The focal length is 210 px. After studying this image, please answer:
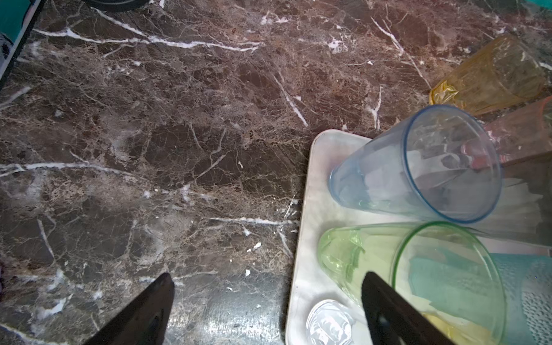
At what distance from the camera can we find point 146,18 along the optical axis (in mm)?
270

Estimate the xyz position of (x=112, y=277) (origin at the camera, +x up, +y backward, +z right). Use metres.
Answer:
(-0.104, -0.215, -0.175)

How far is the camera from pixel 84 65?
0.795 ft

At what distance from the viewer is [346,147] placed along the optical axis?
0.297 metres

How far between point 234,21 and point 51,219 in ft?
1.066

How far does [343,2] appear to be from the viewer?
1.143 feet

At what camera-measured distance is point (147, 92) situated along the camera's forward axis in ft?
0.832

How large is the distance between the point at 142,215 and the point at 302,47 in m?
0.310

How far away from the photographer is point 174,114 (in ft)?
0.843

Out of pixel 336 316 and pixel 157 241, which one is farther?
pixel 336 316

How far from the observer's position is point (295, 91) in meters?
0.300

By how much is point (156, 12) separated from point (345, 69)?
0.936 feet

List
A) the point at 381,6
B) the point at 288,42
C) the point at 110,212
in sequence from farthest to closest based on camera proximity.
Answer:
the point at 381,6
the point at 288,42
the point at 110,212

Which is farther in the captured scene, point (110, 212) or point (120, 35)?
point (120, 35)

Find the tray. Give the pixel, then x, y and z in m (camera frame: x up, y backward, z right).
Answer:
(298, 293), at (-0.134, -0.251, 0.026)

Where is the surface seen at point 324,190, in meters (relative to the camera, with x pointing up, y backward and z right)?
(-0.022, -0.279, 0.063)

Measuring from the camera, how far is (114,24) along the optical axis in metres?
0.259

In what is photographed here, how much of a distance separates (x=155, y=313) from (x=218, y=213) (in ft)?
0.559
